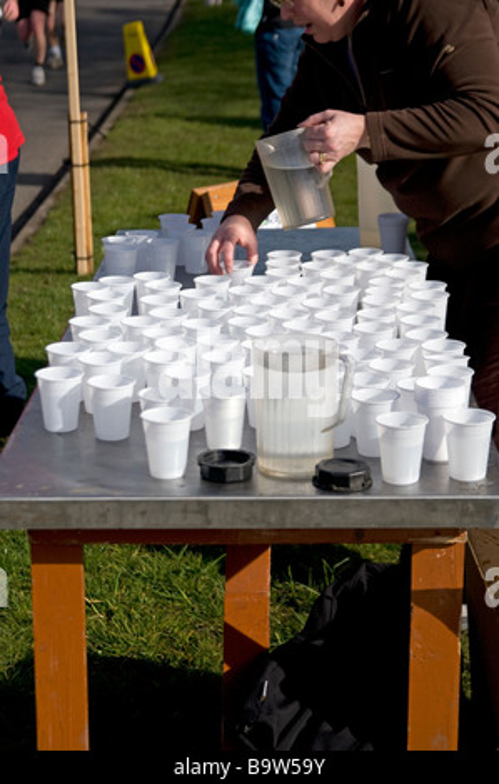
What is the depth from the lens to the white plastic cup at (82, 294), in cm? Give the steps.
Opposite edges: (86, 280), (86, 314)
Actual span across the line of sight ~ 8.6 cm
Span in pixels = 314 - 280 = 34 px
Focal length ~ 1300 px
Distance = focal length * actual span / span in pixels = 1300 * 8.6 / 34 = 328.8 cm
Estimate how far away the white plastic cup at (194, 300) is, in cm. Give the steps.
Opposite edges: (204, 291), (185, 312)
Actual span across the line of sight ~ 7.2 cm
Span in pixels = sqrt((204 - 185)**2 + (312 - 291)**2) = 28 px
Distance = focal length * actual span / span in pixels = 1300 * 7.2 / 28 = 334.3 cm
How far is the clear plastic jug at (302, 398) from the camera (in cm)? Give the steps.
Opposite edges: (301, 333), (301, 480)
Actual span across the line of sight ~ 27.2 cm
Span in pixels = 480 - 333 = 147 px
Distance = focal length * actual span / span in pixels = 1300 * 27.2 / 147 = 240.5 cm
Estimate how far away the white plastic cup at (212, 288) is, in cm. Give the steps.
Opposite edges: (193, 280), (229, 288)
Actual span across the line of sight ~ 9.8 cm
Span in pixels = sqrt((229 - 193)**2 + (288 - 280)**2) = 37 px
Distance = focal length * actual span / span in pixels = 1300 * 9.8 / 37 = 344.3 cm
